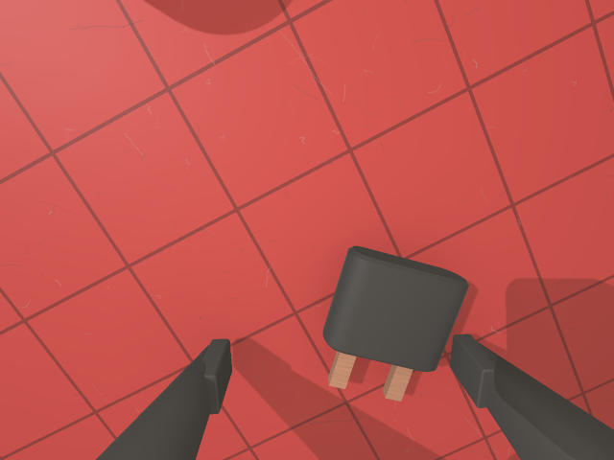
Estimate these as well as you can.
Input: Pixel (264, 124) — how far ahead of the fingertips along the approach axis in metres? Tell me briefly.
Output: About 0.013 metres.
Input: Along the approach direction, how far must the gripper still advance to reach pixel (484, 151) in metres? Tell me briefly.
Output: About 0.014 metres along the axis.
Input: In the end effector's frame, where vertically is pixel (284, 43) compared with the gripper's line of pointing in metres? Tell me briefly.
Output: Shift 0.106 metres up to line up.
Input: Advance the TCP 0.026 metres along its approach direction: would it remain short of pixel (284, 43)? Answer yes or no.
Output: no
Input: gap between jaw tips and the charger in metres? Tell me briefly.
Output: Estimated at 0.025 metres.
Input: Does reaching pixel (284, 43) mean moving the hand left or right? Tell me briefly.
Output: Left, no doubt.
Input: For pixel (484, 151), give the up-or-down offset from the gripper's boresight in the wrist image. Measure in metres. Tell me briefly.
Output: Just 0.071 metres up.
